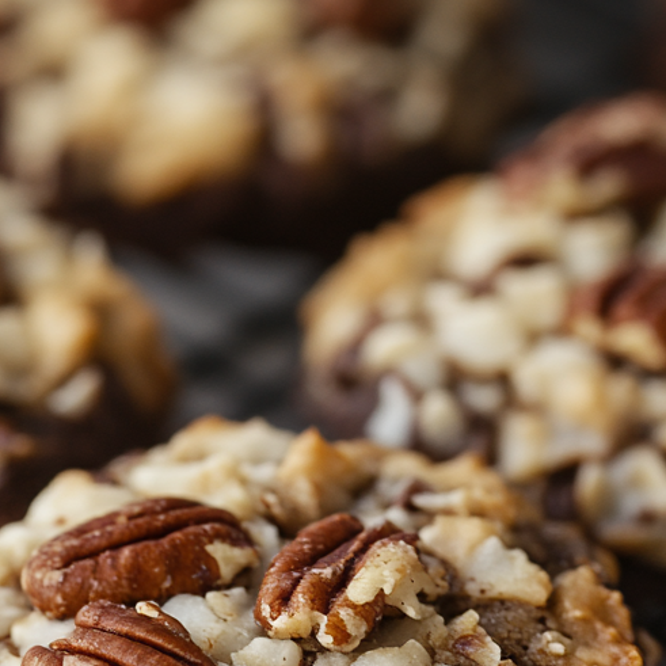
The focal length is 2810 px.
How far away does the chopped pecan piece near (139, 555) sit from the point where this was shot? Measure in cm. 24.0 cm
For this image, determine the depth of the blurred background cookie near (204, 46). Measure in cm. 34.0 cm
The surface at (636, 361) farther than the surface at (115, 647) by? Measure in cm. 4.6 cm
Say whether the surface at (537, 650) sits closer to the lens than the surface at (303, 117) does. Yes
